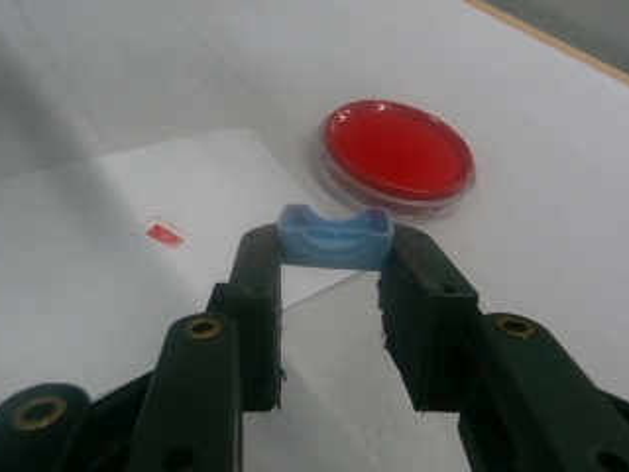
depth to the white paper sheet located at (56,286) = 0.142 meters
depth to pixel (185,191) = 0.183 meters
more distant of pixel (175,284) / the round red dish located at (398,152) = the round red dish located at (398,152)
